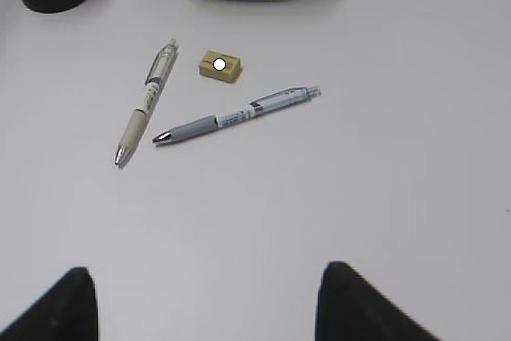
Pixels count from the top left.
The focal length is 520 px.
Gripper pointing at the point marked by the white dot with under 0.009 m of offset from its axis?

no

